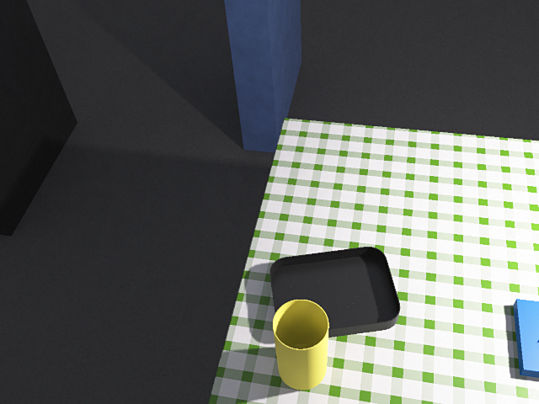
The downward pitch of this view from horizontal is 50°.
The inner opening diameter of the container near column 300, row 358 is 8 centimeters.
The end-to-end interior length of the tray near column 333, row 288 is 21 centimeters.
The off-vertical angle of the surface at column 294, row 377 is 1°.
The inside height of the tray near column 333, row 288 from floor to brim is 3 centimeters.
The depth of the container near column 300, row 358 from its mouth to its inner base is 14 centimeters.
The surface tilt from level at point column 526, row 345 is 0°.
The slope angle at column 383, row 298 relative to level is 0°.
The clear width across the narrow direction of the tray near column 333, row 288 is 15 centimeters.
